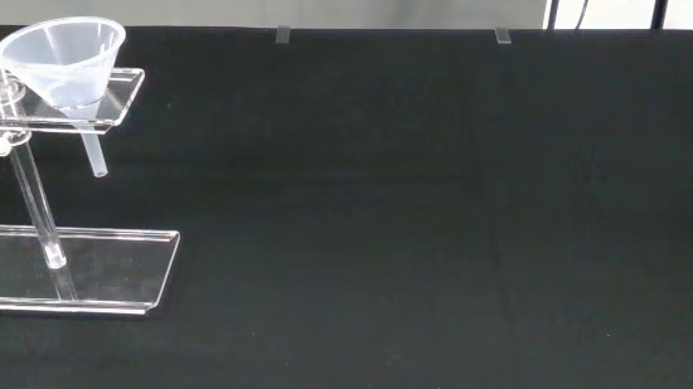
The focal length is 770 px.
Q1. To grasp the funnel @ column 63, row 56, what opening width is needed? No need to be exact.
A1. Somewhere near 0.07 m.

Q2. what is distance of the funnel @ column 63, row 56 to the camera
No need to be exact.
A2. 0.57 m from the camera.

